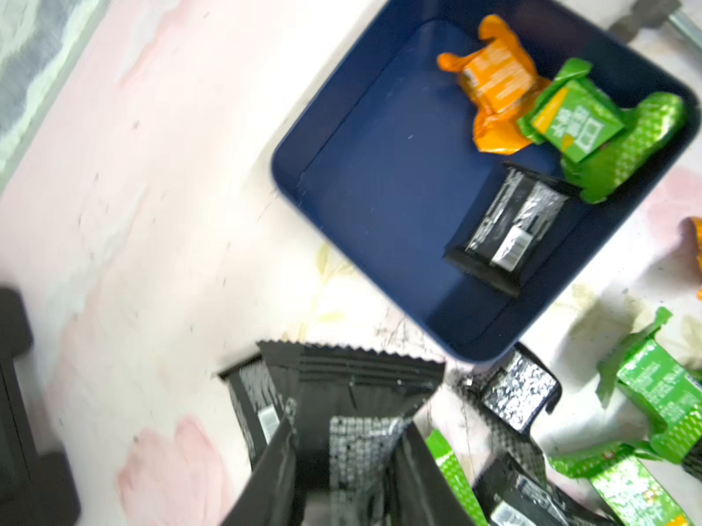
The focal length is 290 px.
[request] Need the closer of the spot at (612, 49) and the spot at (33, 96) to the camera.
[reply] spot at (612, 49)
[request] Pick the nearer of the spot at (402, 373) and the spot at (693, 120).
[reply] spot at (402, 373)
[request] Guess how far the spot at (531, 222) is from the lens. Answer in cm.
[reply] 20.2
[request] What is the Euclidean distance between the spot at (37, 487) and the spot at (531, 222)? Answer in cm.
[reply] 44.1
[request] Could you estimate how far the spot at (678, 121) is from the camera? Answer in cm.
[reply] 16.2
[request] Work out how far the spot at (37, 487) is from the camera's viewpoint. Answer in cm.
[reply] 24.9
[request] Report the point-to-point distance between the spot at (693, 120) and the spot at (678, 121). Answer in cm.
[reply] 0.7
